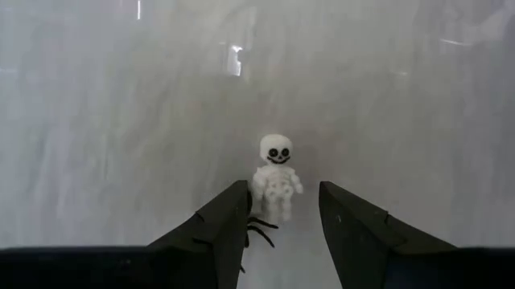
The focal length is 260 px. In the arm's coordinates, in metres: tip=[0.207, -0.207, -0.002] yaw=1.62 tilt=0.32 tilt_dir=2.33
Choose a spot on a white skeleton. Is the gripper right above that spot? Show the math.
White skeleton: pixel (274, 174)
Where the gripper would land: (283, 192)
Offset right in the picture ≈ -0.005 m
Offset up in the picture ≈ 0.009 m
Picture right, in the arm's axes = (cos(yaw), sin(yaw)) = (cos(1.62), sin(1.62)) = (-0.049, 0.999)
Picture up, in the arm's axes = (-sin(yaw), cos(yaw)) = (-0.999, -0.049)
Move = offset right × picture right + offset up × picture up = -0.005 × (-0.049, 0.999) + 0.009 × (-0.999, -0.049) = (-0.009, -0.005) m
New position = tip + move = (0.207, -0.207) + (-0.009, -0.005) = (0.198, -0.212) m
Length of the move = √((-0.009)² + (-0.005)²) = 0.010 m
Lined up (within 0.02 m)? 0.010 < 0.02, so yes
